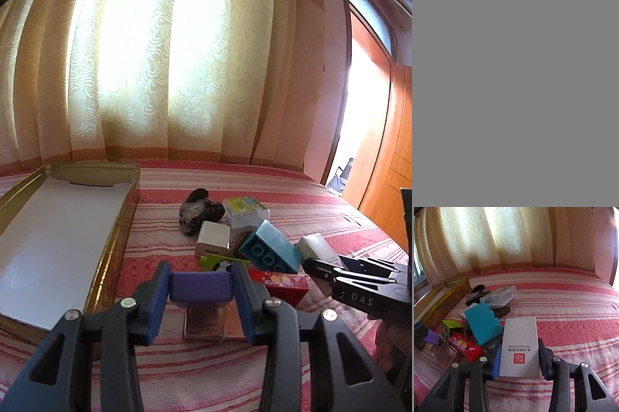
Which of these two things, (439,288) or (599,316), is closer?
(599,316)

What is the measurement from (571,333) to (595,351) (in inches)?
2.22

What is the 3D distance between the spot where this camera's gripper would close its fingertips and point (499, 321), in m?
0.072

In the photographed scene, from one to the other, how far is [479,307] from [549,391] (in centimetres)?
15.5

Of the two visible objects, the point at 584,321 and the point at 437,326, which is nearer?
the point at 584,321

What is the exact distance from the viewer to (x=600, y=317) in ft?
0.513

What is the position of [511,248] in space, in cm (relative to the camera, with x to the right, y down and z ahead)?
(-2.4, -28.1, 38.5)

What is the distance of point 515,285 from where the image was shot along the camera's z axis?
0.985 ft

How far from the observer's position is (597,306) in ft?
0.609

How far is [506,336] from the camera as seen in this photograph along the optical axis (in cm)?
10.8

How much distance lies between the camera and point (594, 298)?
215 mm

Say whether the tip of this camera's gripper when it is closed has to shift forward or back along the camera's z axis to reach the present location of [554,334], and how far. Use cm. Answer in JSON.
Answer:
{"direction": "forward", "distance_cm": 2.0}

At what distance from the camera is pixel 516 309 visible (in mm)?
208

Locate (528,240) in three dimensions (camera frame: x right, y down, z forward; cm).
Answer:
(5.2, -31.6, 35.6)

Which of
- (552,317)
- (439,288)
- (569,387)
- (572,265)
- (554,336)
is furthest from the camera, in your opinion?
(572,265)

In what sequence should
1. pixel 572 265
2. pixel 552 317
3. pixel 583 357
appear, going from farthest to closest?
pixel 572 265 > pixel 552 317 > pixel 583 357

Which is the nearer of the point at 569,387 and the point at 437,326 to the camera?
the point at 569,387

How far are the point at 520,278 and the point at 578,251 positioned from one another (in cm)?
34.1

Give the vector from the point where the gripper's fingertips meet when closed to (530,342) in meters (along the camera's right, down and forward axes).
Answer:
(0.010, -0.009, -0.026)

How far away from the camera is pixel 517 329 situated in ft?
0.375

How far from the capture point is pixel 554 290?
0.255 m

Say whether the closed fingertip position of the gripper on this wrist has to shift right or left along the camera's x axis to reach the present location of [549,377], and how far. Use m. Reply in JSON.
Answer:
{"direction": "right", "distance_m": 0.021}

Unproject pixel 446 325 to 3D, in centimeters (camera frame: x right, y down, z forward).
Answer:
(-11.7, 2.5, 12.9)

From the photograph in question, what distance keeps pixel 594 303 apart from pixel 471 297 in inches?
12.54

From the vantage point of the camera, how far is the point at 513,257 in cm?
41.8

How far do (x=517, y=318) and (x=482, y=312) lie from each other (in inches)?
2.19

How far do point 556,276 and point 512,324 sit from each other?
1.030 feet
